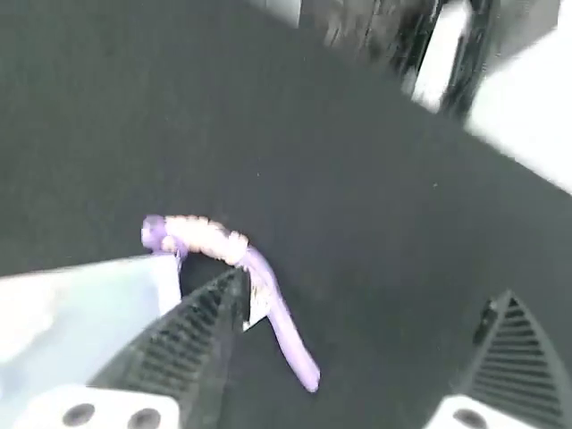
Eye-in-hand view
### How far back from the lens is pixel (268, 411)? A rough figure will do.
About 0.23 metres.

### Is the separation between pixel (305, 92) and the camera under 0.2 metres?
No.

